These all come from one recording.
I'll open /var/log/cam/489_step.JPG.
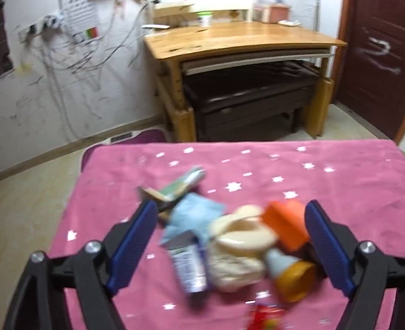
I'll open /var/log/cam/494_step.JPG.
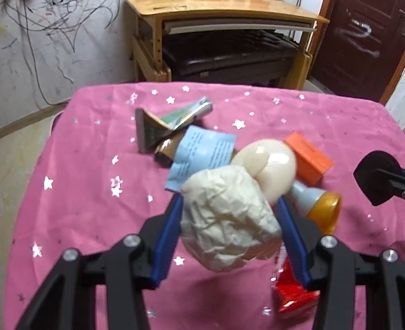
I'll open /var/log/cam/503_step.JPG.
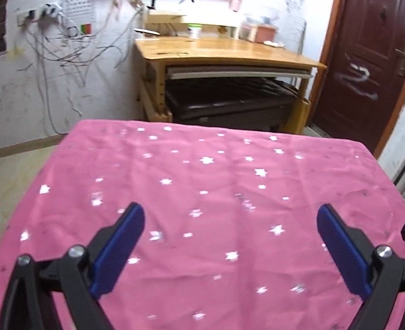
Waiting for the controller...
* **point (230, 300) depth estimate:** 16.0 centimeters
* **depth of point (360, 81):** 137.2 centimeters
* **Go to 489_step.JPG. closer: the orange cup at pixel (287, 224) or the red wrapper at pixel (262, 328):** the red wrapper
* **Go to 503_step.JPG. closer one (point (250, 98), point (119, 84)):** point (250, 98)
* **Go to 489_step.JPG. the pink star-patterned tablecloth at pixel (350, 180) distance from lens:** 27.0 centimeters
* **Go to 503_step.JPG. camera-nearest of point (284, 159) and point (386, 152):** point (284, 159)
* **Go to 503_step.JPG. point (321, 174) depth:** 29.9 centimeters
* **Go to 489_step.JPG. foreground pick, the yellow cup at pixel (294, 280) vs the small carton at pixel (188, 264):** the yellow cup
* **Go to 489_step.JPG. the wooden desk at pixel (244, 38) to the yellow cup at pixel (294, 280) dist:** 106.7 centimeters
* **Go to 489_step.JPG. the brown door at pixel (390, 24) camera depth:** 90.8 centimeters
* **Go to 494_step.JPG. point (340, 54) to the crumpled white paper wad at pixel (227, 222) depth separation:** 134.7 centimeters
